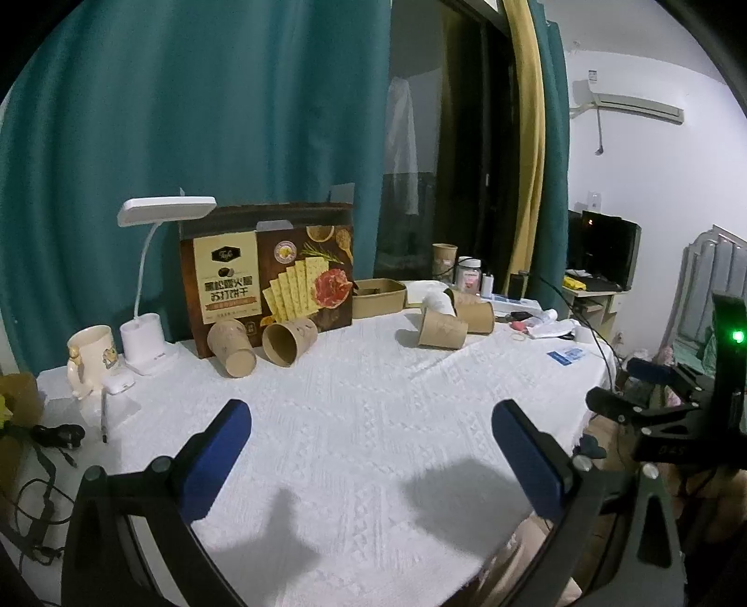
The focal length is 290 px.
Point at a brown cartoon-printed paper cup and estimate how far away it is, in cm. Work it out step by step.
Location: (439, 329)
Edges: (440, 347), (446, 315)
Size in the image = √((446 - 440)² + (347 - 315)²) = 33 px
Real size ≈ 6.2 cm
Depth = focal length × real size / size in the image = 290 × 6.2 / 33 = 54.5 cm
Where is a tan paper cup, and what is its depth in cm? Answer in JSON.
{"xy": [284, 340], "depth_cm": 49.4}
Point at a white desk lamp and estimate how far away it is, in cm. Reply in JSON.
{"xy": [149, 353], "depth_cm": 41.1}
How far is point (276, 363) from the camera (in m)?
0.471
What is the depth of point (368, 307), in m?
0.666
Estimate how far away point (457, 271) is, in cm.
82.5
